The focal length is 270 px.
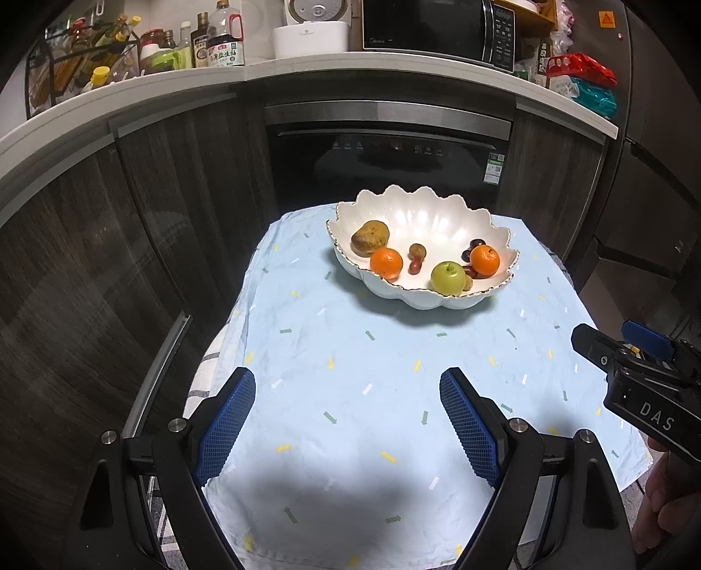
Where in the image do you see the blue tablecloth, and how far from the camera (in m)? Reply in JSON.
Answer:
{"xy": [350, 373], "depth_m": 0.284}

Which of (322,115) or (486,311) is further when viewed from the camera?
(322,115)

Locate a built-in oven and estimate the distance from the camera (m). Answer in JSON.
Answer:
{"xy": [389, 153], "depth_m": 0.567}

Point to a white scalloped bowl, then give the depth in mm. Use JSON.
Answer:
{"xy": [438, 221], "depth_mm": 459}

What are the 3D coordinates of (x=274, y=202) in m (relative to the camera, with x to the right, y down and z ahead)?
(-0.197, -0.261, 0.693)

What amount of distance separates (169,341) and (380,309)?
34.7 centimetres

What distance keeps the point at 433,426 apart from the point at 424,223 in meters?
0.351

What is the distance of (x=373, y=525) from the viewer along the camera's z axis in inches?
6.68

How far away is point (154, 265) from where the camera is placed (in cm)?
33.1

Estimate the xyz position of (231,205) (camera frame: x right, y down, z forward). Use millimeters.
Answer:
(-257, -204, 541)

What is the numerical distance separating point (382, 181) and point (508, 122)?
355 mm

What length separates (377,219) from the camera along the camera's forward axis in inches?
17.85

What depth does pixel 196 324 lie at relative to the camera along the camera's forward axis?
17.87 inches

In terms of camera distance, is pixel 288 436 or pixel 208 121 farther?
pixel 208 121

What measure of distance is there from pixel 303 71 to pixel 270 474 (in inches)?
26.66

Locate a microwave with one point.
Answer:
[433, 26]

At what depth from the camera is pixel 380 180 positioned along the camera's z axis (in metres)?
0.622

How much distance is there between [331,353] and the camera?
11.91 inches

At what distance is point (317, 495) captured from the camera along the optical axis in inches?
7.55

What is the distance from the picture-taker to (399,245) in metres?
0.439

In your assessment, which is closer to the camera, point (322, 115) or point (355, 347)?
point (355, 347)
